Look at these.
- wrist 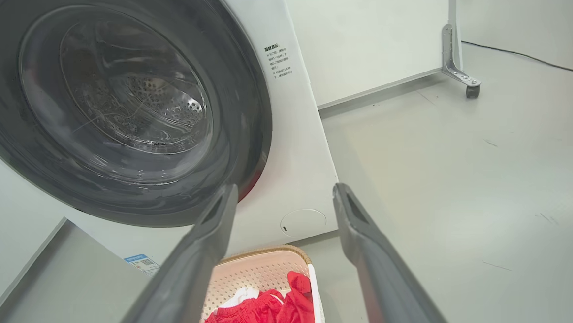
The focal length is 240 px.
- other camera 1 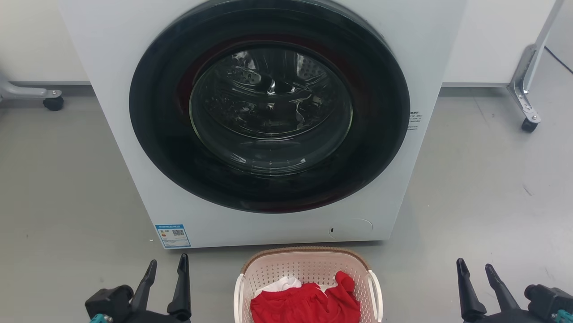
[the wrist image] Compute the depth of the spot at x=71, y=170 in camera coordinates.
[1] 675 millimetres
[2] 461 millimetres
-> [2]
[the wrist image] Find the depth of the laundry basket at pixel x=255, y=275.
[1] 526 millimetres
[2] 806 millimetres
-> [1]
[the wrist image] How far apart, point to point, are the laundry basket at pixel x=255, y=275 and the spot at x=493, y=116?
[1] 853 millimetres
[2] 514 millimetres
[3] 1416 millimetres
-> [1]
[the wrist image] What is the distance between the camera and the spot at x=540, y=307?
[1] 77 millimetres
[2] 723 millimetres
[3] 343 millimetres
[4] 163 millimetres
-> [3]
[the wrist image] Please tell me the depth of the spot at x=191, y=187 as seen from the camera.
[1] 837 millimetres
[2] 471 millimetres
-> [2]
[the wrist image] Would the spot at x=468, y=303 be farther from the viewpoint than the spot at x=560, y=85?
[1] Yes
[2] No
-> [2]
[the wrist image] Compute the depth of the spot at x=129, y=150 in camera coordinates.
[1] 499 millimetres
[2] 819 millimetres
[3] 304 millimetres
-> [1]
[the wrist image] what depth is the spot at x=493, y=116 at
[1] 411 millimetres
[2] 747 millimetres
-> [2]
